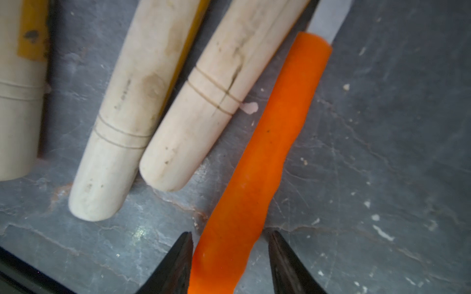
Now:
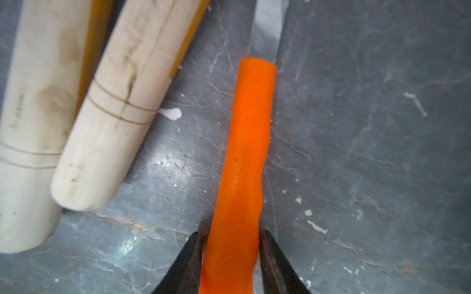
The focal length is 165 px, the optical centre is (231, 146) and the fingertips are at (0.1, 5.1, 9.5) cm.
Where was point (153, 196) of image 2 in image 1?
[218, 186]
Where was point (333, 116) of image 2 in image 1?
[419, 120]
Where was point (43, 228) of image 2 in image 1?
[117, 203]
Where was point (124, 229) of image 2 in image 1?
[186, 215]
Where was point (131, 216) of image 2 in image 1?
[194, 203]
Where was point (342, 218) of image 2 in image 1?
[413, 227]
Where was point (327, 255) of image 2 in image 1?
[389, 263]
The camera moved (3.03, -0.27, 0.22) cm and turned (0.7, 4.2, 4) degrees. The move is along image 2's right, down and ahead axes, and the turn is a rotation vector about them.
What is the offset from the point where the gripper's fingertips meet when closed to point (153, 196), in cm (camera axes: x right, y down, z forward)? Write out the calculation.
Match in image 1: (218, 186)
Lens distortion: small
Corrected for the turn = (218, 186) rotated by (-0.7, -4.2, -4) degrees = (209, 190)
Shift in x = 209 - 153 = 56 px
Pixels from centre = 209 - 231 = -22 px
Depth = (focal length * move right - pixels from centre * move ahead) / shift = (165 * 3.03 - (-22) * 0.22) / 56 = (499.95 - (-4.84)) / 56 = 504.79 / 56 = 9.0 cm
Right of the camera: about -4.3 cm
Down from the camera: about 2.5 cm
From the fingertips = (right, down, depth) - fingertips = (-4.3, 2.5, 9.0) - (0.1, 5.1, 9.5) = (-4.4, -2.6, -0.5) cm
Between the fingers? no
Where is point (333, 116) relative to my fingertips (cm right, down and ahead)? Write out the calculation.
Match in image 1: (419, 120)
Lens distortion: small
Corrected for the turn = (419, 120) rotated by (-0.7, -4.2, -4) degrees = (391, 112)
Shift in x = 391 - 333 = 58 px
Pixels from centre = 391 - 231 = 160 px
Depth = (focal length * move right - pixels from centre * move ahead) / shift = (165 * 3.03 - 160 * 0.22) / 58 = (499.95 - 35.2) / 58 = 464.75 / 58 = 8.0 cm
Right of the camera = (x - centre x) * depth / focal length = (333 - 231) * 8.0 / 165 = 4.9 cm
Down from the camera = (y - centre y) * depth / focal length = (116 - 146) * 8.0 / 165 = -1.5 cm
From the fingertips = (right, down, depth) - fingertips = (4.9, -1.5, 8.0) - (0.1, 5.1, 9.5) = (4.8, -6.6, -1.5) cm
Between the fingers? no
